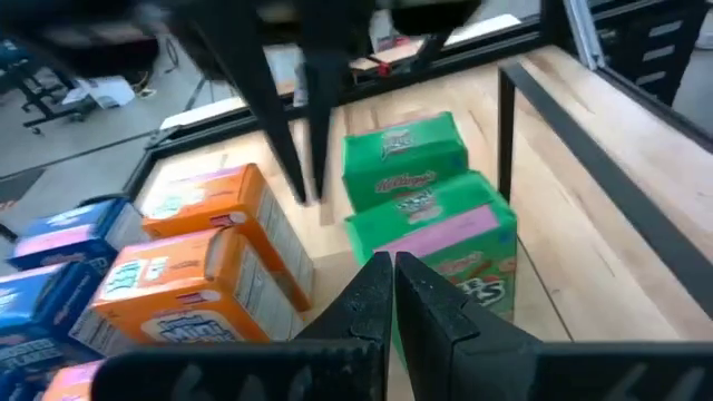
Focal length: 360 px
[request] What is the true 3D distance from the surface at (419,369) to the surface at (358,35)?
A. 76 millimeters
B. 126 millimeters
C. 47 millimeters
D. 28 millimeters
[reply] B.
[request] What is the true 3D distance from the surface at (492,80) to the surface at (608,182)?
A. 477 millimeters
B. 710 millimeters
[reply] A.
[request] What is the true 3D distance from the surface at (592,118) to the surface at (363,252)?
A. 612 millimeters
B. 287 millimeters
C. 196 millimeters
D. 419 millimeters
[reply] D.
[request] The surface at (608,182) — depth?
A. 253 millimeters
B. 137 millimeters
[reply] B.
